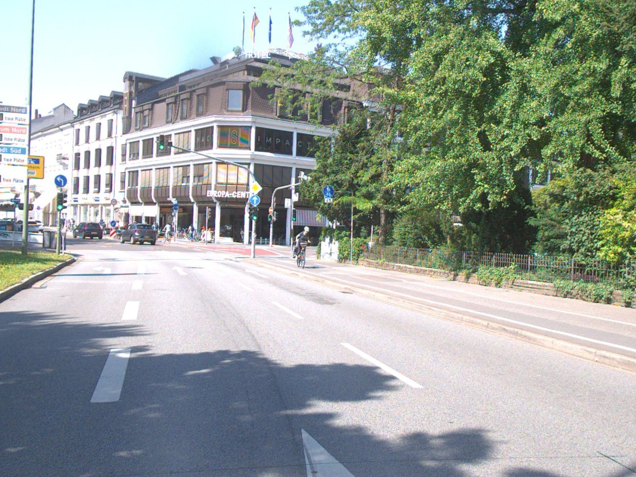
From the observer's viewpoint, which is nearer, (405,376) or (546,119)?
(405,376)

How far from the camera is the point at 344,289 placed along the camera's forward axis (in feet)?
67.4

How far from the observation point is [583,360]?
9.15m

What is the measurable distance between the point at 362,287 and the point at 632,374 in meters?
11.9

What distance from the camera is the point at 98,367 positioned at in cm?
779

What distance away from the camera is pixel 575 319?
41.9ft

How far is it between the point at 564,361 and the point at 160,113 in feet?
234

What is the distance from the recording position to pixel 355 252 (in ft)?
112

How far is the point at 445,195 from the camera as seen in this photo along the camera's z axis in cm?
2220

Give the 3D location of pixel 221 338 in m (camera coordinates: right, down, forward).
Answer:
(-1.41, 1.39, 10.03)

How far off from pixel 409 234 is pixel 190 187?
42.6 metres

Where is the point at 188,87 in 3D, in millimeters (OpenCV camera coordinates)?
(-14628, -16196, 77042)

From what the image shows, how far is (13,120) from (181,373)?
52.3 ft

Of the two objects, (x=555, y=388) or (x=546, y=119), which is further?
(x=546, y=119)

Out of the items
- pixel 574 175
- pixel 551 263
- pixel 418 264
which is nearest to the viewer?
pixel 574 175

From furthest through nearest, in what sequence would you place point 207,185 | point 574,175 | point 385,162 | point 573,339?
point 207,185
point 385,162
point 574,175
point 573,339

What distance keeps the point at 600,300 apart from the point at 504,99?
6.32m

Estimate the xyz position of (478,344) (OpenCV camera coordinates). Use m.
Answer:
(2.44, 1.54, 10.31)

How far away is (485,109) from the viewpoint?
20262mm

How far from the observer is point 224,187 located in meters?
63.9

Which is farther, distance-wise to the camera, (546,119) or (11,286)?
(546,119)

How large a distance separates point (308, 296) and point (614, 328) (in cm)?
800

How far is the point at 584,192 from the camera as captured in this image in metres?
16.9
